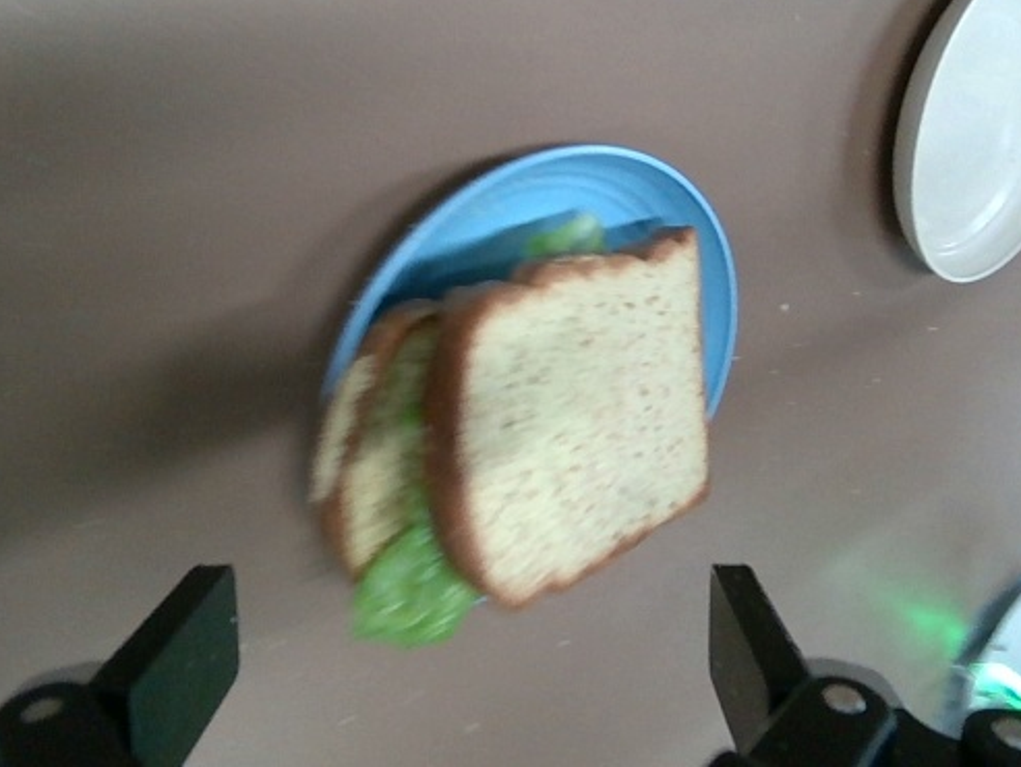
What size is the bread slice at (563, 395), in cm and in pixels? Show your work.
Physical span ≈ 11.7 cm
Edge pixels: (557, 259), (572, 584)
Span in pixels = √((572 − 557)² + (584 − 259)²) = 325 px
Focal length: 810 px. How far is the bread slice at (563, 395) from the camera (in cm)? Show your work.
Distance = focal length × physical span ÷ span in pixels = 810 × 11.7 ÷ 325 = 29.2 cm
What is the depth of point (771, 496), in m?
0.503
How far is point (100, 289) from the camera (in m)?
0.242
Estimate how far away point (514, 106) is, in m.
0.305
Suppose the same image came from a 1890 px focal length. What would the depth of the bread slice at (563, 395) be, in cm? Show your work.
Distance = focal length × physical span ÷ span in pixels = 1890 × 11.7 ÷ 325 = 68.0 cm
